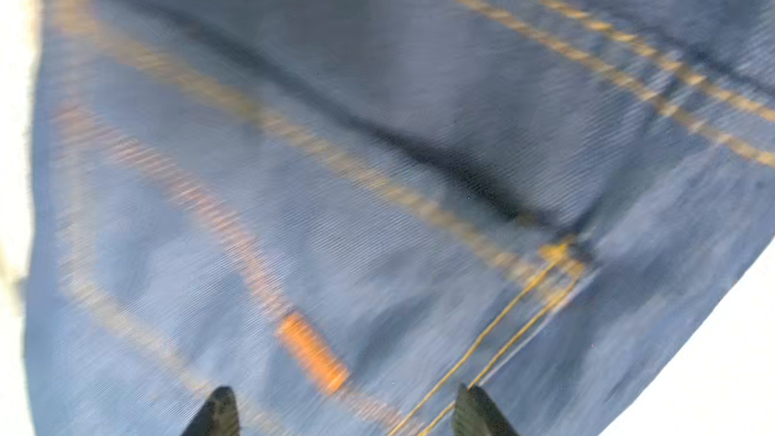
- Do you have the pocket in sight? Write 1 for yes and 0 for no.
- 1
